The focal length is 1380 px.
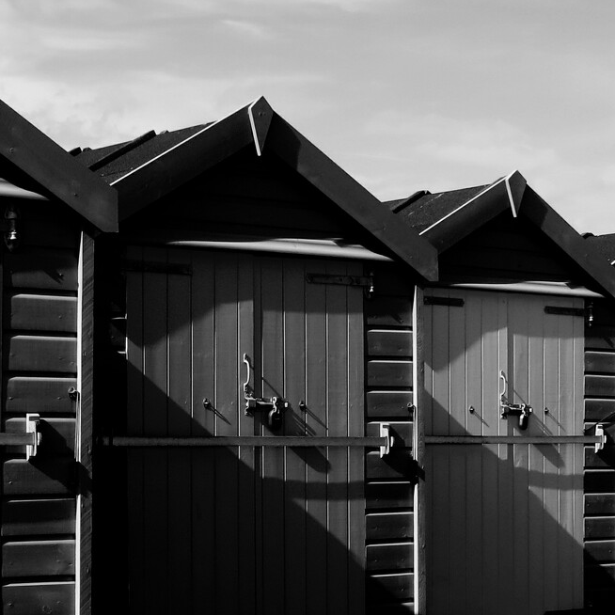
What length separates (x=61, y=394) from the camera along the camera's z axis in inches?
310

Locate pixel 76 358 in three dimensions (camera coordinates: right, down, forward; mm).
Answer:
(-1338, 297, 7961)

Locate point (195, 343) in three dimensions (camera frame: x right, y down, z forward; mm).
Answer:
(-767, 247, 9410)

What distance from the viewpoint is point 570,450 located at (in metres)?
12.6

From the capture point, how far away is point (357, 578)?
10.00 metres

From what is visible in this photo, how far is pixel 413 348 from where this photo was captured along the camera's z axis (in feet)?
34.0

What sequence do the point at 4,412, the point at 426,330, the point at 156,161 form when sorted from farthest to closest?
the point at 426,330 → the point at 156,161 → the point at 4,412

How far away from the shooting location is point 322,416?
989 cm

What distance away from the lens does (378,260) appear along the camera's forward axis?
1023 cm

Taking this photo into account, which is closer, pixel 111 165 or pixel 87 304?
pixel 87 304

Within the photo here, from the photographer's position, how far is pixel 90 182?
7.94m

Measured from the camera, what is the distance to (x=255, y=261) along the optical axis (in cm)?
972

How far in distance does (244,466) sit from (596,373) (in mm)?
4577

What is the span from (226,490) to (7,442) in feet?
7.36

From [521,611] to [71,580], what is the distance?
5.43m

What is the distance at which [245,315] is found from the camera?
9616mm

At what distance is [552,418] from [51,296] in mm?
5951

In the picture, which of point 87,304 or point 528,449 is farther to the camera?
point 528,449

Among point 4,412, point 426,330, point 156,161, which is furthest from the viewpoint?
point 426,330

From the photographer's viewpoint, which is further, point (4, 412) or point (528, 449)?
point (528, 449)

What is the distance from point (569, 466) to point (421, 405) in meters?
2.50

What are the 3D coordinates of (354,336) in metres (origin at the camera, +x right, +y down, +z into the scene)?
(0.34, 0.21, 10.08)

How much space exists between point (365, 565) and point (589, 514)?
135 inches
